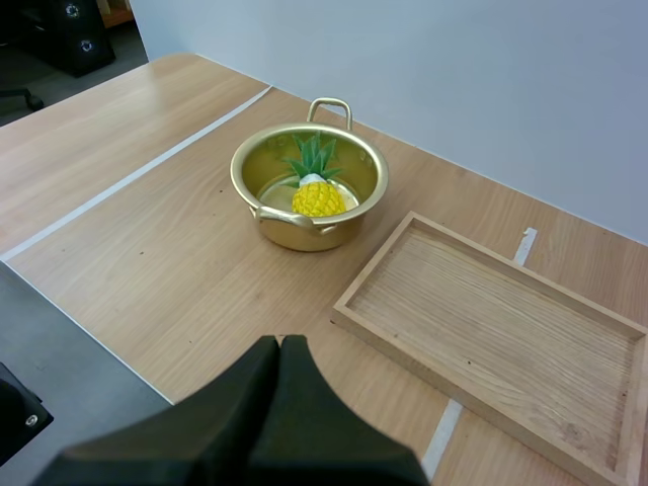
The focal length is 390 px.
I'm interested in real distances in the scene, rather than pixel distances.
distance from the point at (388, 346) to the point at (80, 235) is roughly 34.7 centimetres
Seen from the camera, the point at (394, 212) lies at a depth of 47.8 centimetres.
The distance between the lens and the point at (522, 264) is 43.7 centimetres.
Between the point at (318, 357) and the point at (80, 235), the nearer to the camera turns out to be the point at (318, 357).
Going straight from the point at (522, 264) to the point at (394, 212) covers 15.6 centimetres.
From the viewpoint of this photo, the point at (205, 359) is 34.5 centimetres away.
